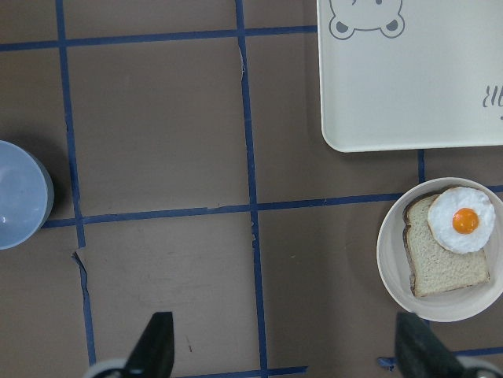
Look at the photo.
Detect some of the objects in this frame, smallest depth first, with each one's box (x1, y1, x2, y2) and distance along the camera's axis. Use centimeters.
- fried egg: [428, 187, 495, 254]; 48.8 cm
- light blue bowl: [0, 140, 53, 250]; 49.0 cm
- bread slice: [403, 194, 490, 297]; 50.2 cm
- white tray: [318, 0, 503, 152]; 50.5 cm
- white plate: [376, 178, 503, 322]; 51.0 cm

